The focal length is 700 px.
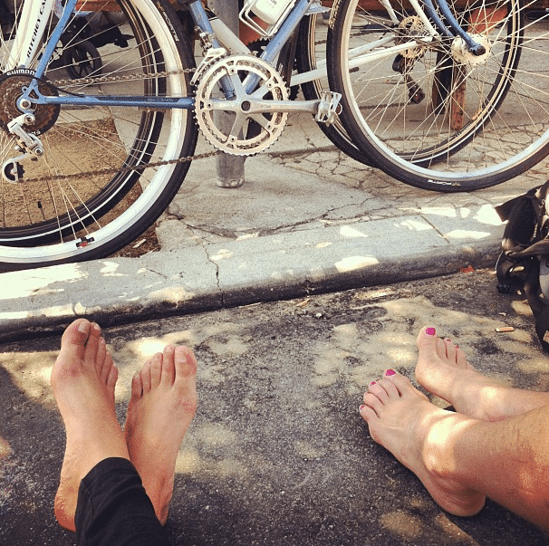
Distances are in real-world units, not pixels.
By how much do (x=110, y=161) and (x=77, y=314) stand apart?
1.54 meters

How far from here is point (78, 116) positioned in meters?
4.10

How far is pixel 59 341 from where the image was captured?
97.5 inches

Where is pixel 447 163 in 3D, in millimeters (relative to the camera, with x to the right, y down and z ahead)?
(903, -573, 3637)

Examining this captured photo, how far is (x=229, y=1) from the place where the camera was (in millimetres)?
2955

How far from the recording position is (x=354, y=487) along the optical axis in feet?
6.05

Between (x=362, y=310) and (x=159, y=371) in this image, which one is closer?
(x=159, y=371)

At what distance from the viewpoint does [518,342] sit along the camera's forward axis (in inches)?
94.4

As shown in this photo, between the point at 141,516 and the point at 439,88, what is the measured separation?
3421mm

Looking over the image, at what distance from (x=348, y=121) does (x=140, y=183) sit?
110 centimetres

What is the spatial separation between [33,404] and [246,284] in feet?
2.86

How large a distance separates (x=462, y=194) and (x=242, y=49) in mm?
1234

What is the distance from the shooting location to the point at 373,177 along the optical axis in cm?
350

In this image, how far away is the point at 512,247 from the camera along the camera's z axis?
254 cm

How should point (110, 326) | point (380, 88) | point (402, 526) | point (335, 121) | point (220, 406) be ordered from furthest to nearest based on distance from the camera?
point (380, 88), point (335, 121), point (110, 326), point (220, 406), point (402, 526)

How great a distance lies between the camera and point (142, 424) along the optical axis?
6.21 ft

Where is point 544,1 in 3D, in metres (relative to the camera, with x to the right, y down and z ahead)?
(1.52, -1.54, 3.93)

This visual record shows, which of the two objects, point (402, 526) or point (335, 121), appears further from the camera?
point (335, 121)

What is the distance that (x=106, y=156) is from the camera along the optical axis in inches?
152

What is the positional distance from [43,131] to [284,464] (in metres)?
1.53

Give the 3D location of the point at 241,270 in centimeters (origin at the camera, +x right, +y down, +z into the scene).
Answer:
(-13, -1, 269)

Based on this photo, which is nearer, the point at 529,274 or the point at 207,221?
the point at 529,274

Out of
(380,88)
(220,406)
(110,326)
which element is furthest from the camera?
(380,88)
